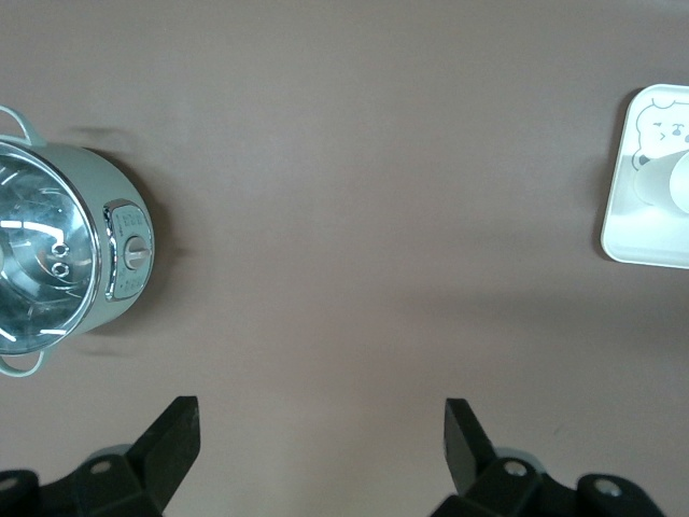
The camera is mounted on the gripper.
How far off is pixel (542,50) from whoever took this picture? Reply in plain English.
The estimated depth of pixel (542,50) from the camera is 514 mm.
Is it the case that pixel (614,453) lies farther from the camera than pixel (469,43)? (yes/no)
yes
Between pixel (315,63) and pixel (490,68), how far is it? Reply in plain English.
The segment joining pixel (490,68) and pixel (315,63) has a length of 221 mm.
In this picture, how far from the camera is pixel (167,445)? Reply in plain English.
Pixel (167,445) sits 126 mm from the camera.
